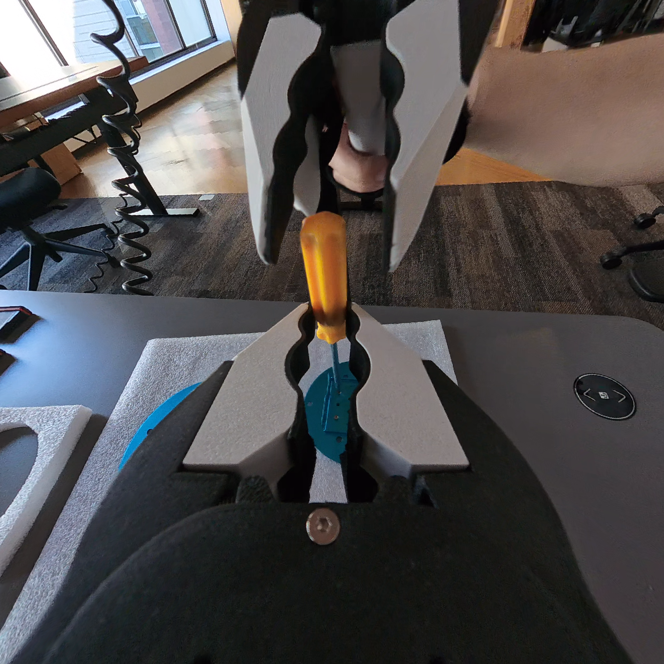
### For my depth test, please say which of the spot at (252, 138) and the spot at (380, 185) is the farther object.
the spot at (380, 185)

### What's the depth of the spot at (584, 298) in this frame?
~111 cm

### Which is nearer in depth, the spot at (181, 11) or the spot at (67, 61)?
the spot at (67, 61)

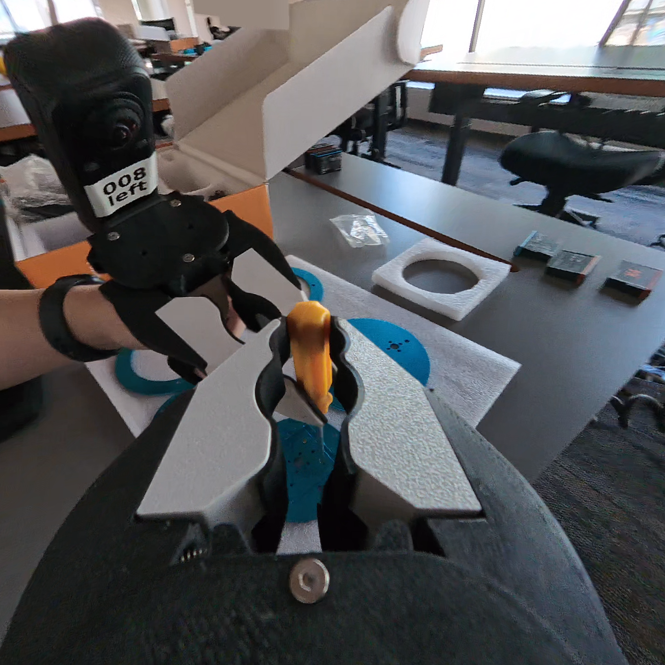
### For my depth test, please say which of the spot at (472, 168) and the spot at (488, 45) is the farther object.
the spot at (488, 45)

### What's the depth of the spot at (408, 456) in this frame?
~7 cm

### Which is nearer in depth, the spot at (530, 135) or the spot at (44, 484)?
the spot at (44, 484)

